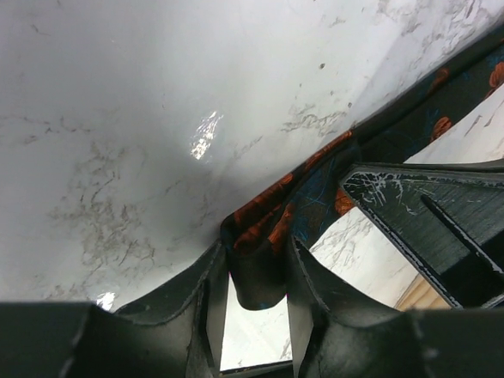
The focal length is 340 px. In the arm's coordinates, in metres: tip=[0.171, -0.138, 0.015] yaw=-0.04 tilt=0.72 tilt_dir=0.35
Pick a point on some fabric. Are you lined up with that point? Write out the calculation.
Fabric: pixel (300, 206)
Spot straight below the gripper: (256, 245)
Error right in the picture ≈ 0.028 m
Error up in the picture ≈ 0.008 m
Picture right, in the arm's axes = (cos(yaw), sin(yaw)) = (cos(-0.04), sin(-0.04)) = (0.999, -0.040)
Picture up, in the arm's axes = (-sin(yaw), cos(yaw)) = (0.040, 0.999)
Move = error right * picture right + error up * picture up = 0.028 * (0.999, -0.040) + 0.008 * (0.040, 0.999) = (0.028, 0.007) m
Goal = tip + move = (0.171, -0.138) + (0.028, 0.007) = (0.199, -0.131) m
Distance to move = sqrt(0.028^2 + 0.007^2) = 0.029 m
Lined up (within 0.02 m)? 0.029 >= 0.02, so no
